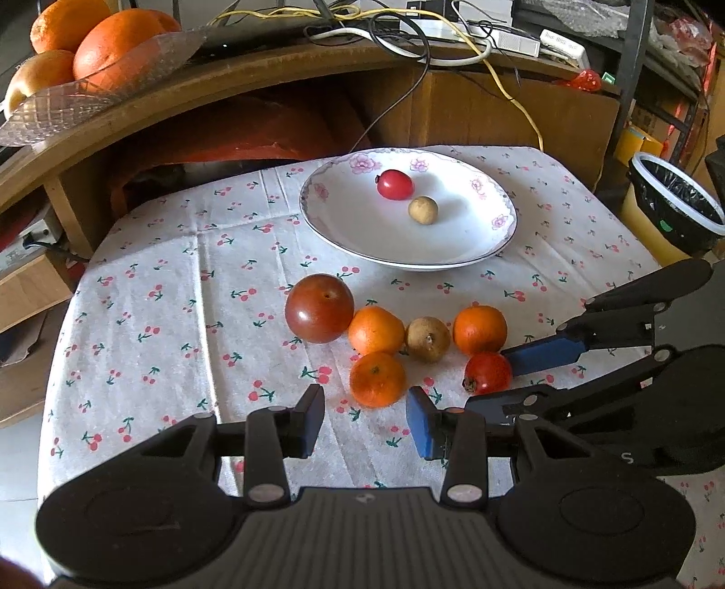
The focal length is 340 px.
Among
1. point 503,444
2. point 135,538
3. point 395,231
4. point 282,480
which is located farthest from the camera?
point 395,231

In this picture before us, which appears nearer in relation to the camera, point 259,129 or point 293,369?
point 293,369

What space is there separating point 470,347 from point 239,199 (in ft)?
0.86

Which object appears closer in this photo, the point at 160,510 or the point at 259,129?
the point at 160,510

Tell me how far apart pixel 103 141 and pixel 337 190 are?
0.23 m

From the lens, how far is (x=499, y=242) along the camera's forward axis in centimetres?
23.7

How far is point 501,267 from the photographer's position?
26.1cm

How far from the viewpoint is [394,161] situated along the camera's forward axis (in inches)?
12.78

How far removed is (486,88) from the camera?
1.070 feet

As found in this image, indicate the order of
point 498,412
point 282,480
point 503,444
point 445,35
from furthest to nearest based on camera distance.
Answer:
point 445,35 → point 498,412 → point 503,444 → point 282,480

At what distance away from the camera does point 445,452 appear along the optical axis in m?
0.10

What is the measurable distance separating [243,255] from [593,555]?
0.921 feet

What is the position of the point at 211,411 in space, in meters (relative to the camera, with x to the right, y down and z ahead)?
(-0.089, 0.056, 0.176)

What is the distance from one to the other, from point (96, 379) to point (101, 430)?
0.04m

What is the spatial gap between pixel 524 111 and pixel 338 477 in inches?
17.57

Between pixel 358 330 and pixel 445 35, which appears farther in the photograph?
pixel 445 35

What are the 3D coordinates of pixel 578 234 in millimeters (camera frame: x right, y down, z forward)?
(222, -82, 290)

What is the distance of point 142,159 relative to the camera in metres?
0.29

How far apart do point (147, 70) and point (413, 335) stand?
287 mm

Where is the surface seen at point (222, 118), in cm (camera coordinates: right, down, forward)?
(-17.0, -23.4, 32.9)

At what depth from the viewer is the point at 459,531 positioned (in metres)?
0.05

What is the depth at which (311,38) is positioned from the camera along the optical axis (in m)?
0.30

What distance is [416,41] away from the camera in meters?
0.28
